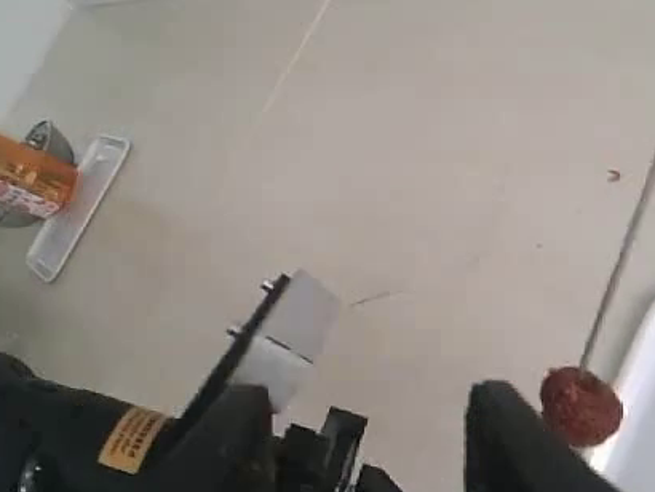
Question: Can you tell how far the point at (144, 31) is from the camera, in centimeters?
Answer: Somewhere near 152.6 centimeters.

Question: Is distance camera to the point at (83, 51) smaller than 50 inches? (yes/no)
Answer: No

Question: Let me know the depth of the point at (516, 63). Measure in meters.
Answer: The point at (516, 63) sits about 0.650 meters away.

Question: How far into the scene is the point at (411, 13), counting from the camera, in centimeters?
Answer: Close to 81.2 centimeters.

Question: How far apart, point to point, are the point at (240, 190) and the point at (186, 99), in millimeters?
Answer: About 330 millimeters apart.

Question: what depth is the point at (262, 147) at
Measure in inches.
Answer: About 36.5 inches.

